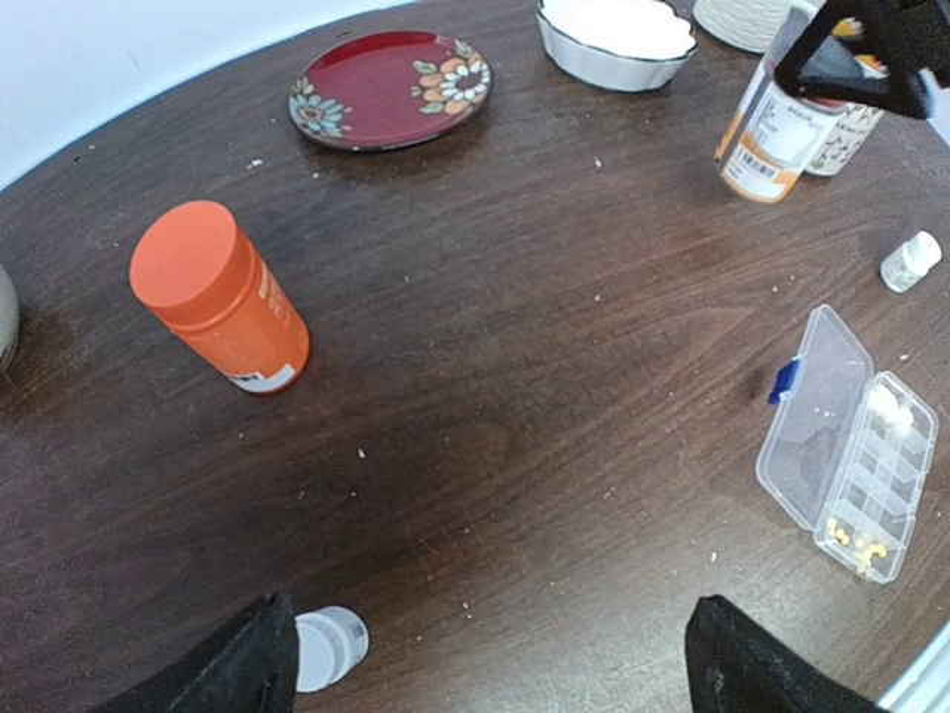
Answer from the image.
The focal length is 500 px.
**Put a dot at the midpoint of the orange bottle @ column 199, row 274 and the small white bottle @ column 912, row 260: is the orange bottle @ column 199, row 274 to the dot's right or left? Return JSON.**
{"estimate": "left"}

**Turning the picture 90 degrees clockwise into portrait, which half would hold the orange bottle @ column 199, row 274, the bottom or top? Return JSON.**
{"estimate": "top"}

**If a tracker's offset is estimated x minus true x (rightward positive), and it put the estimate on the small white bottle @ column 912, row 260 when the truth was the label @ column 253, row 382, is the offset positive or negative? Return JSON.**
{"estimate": "positive"}

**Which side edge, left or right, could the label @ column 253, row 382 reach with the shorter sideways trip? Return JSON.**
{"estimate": "left"}

